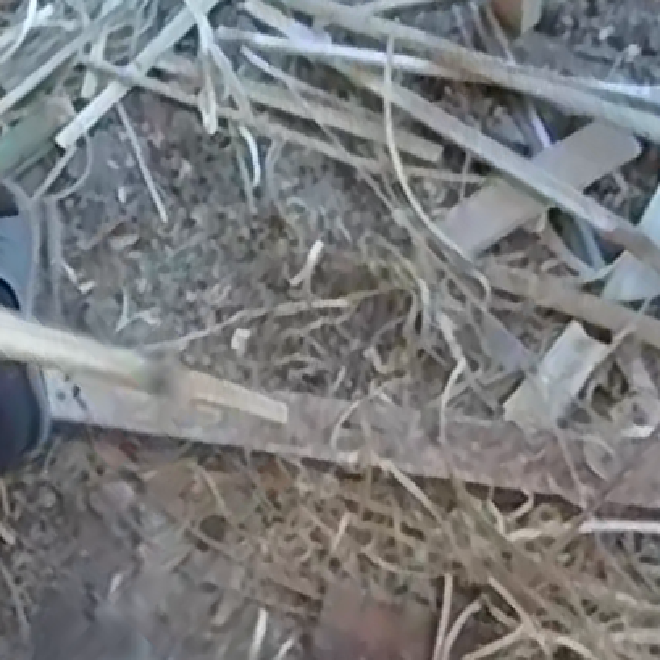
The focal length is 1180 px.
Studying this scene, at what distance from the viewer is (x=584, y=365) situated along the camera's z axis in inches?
40.42

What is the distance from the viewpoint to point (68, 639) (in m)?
0.930

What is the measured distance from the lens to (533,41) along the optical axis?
1.243 metres

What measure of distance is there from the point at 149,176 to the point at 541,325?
397 millimetres

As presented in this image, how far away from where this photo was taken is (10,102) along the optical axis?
113.3 cm

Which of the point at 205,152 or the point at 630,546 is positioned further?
the point at 205,152

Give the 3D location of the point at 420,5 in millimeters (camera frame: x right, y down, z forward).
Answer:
(94, -338, 1230)

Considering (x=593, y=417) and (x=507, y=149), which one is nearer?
(x=593, y=417)

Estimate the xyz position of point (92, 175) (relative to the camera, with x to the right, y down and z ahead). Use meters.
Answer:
(-0.232, -0.151, 1.131)

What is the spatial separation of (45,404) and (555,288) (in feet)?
1.502

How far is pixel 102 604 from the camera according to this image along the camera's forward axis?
37.03 inches

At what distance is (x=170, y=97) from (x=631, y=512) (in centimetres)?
59.3

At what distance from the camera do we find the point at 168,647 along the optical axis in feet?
3.009

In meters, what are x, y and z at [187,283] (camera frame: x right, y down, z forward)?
(-0.131, -0.043, 1.075)

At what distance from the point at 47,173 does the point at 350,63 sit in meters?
0.321

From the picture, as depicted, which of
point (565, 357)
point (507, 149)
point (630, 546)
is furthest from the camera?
point (507, 149)

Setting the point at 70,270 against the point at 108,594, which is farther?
the point at 70,270

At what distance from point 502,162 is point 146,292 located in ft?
1.173

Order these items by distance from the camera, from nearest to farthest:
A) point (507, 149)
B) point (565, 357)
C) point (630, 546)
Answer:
1. point (630, 546)
2. point (565, 357)
3. point (507, 149)

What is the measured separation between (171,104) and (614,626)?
643mm

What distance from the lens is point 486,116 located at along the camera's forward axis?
3.790 feet

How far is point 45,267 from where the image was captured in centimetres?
104.8

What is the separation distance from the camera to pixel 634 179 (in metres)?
1.122
